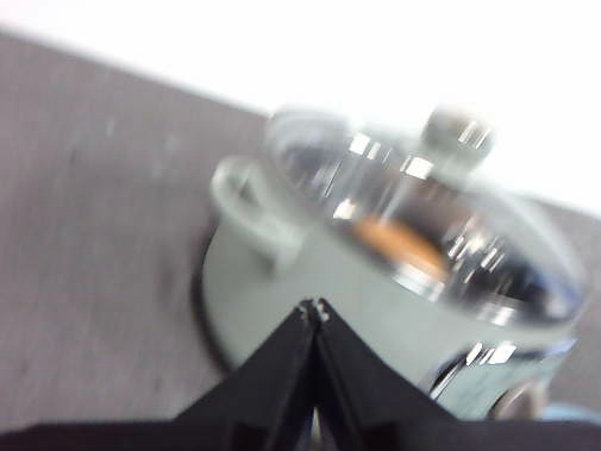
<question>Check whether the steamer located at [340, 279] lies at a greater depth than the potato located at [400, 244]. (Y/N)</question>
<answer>N</answer>
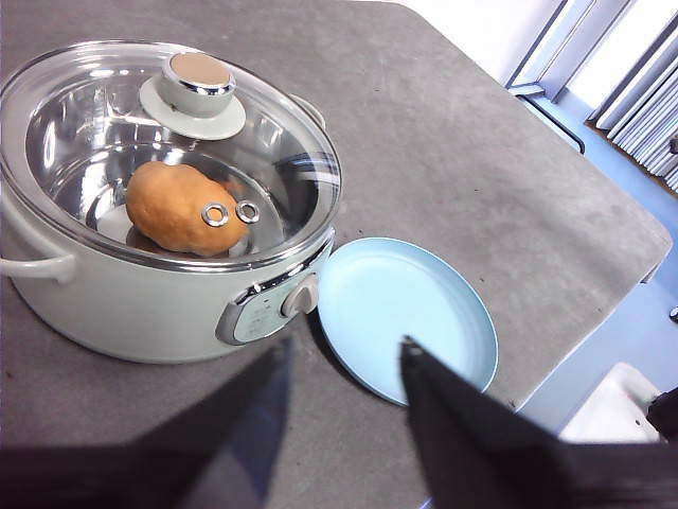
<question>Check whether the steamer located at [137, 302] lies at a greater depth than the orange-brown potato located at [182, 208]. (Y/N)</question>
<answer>N</answer>
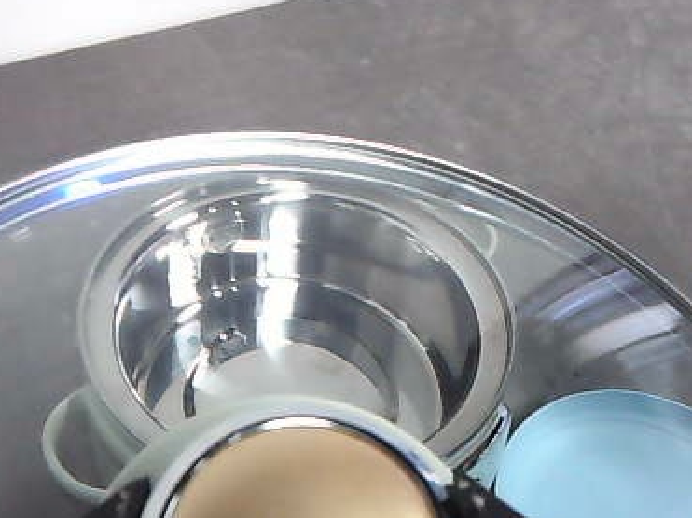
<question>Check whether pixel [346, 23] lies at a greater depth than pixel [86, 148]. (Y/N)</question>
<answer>Y</answer>
